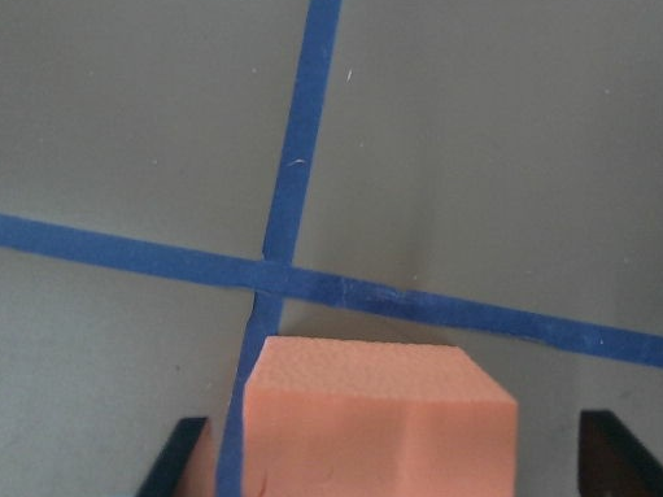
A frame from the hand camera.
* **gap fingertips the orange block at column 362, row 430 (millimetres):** 39
